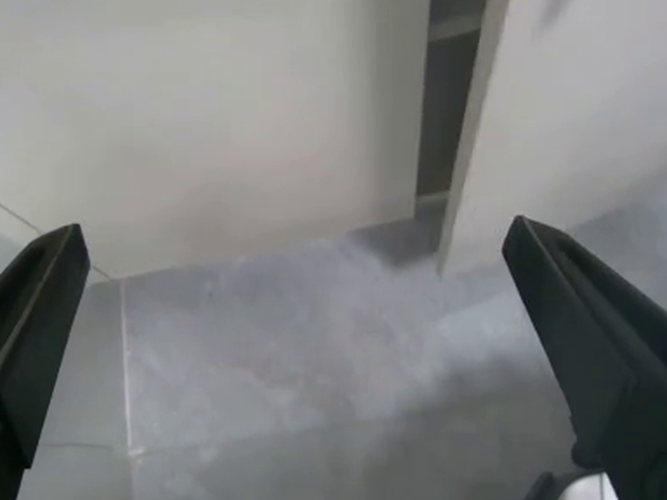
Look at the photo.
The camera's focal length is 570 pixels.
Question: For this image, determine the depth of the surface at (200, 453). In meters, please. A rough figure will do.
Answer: 0.71

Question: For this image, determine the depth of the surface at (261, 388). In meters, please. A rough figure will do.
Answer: 0.73

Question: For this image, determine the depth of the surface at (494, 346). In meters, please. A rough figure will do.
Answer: 0.73

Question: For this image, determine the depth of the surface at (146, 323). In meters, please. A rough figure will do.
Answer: 0.75

